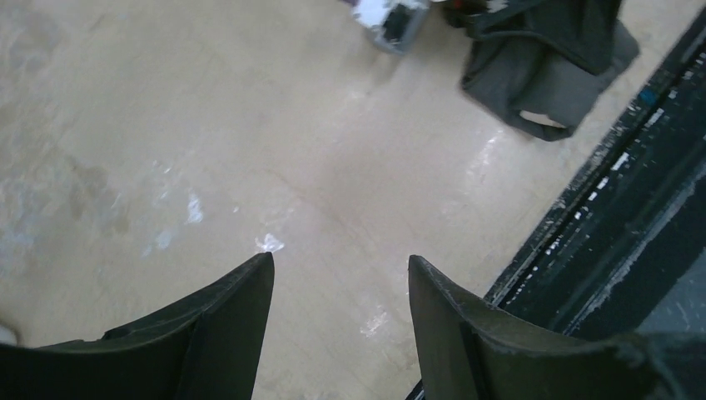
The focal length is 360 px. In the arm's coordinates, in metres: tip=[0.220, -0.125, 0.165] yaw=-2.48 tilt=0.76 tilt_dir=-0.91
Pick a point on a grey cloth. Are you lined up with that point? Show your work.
Grey cloth: pixel (520, 78)
Spot straight below the gripper: (348, 215)
Offset right in the image ≈ 0.136 m
Offset up in the image ≈ 0.111 m
Image right, in the arm's axes = (cos(yaw), sin(yaw)) = (cos(-2.48), sin(-2.48)) = (-0.789, -0.614)
Image up, in the arm's axes = (-sin(yaw), cos(yaw)) = (0.614, -0.789)
Move = offset right × image right + offset up × image up = 0.136 × (-0.789, -0.614) + 0.111 × (0.614, -0.789) = (-0.039, -0.171) m
Target = tip + move = (0.220, -0.125) + (-0.039, -0.171) = (0.181, -0.296) m
Distance to move = √((-0.039)² + (-0.171)²) = 0.175 m
Lined up (within 0.02 m)? 0.175 ≥ 0.02, so no
